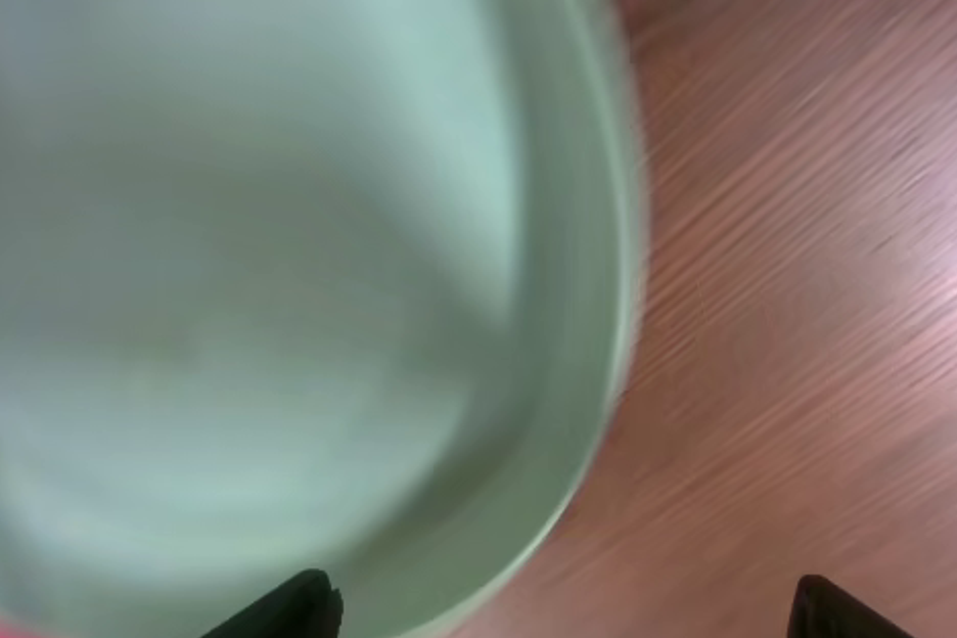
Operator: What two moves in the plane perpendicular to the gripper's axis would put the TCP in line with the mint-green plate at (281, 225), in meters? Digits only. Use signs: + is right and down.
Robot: -0.053, -0.043
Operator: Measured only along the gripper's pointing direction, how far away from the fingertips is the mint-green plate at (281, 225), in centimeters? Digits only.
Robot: 5.3
